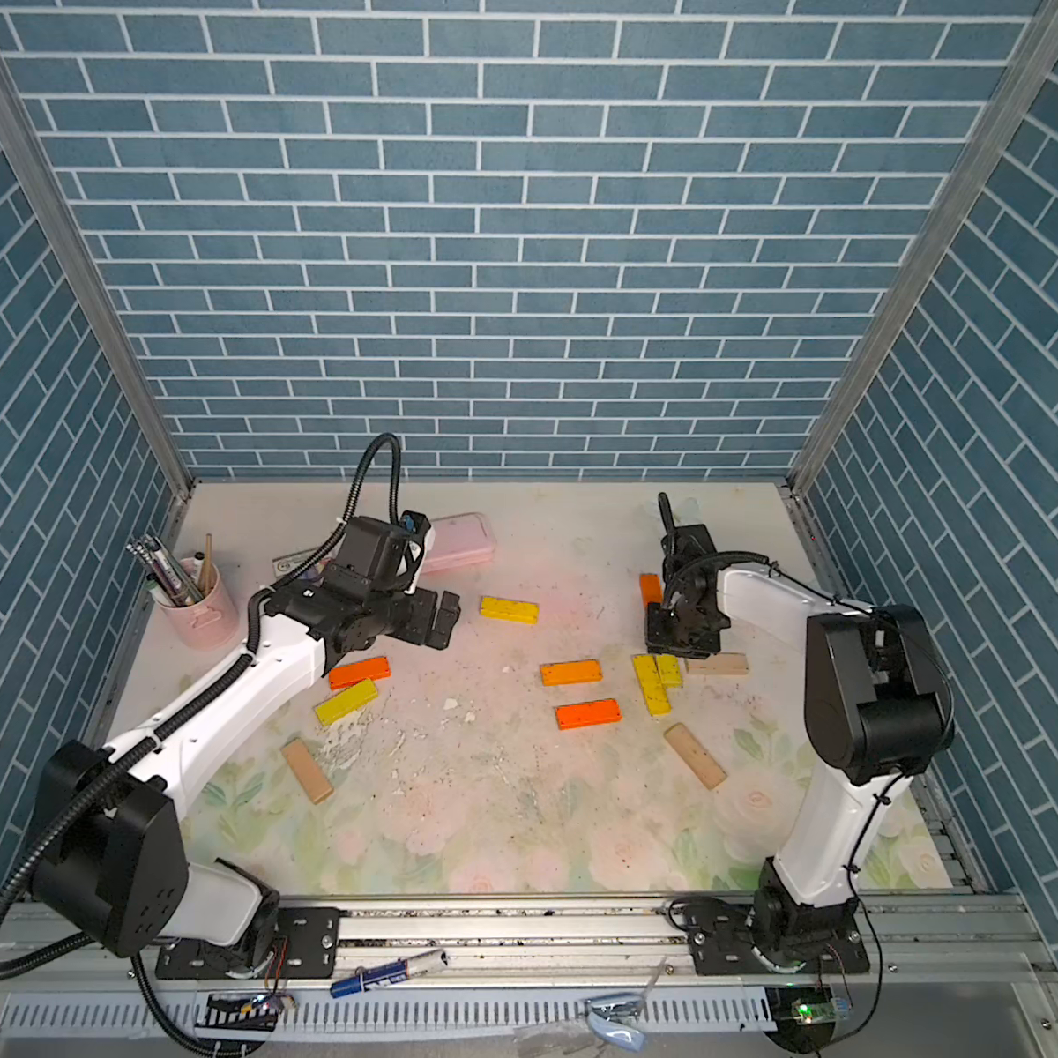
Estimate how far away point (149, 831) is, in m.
0.405
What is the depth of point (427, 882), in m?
0.800
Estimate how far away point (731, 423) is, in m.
1.179
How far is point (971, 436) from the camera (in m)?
0.854
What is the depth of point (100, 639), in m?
1.012
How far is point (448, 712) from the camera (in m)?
0.940
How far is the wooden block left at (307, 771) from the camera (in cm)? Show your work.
Endpoints: (289, 743), (325, 799)
Real size ≈ 9.4 cm
Apparent size = √((325 - 289)² + (799 - 743)²) = 67 px
Focal length ≈ 650 px
Distance from the camera = focal length × real size / apparent size = 650 × 9.4 / 67 = 91.2 cm
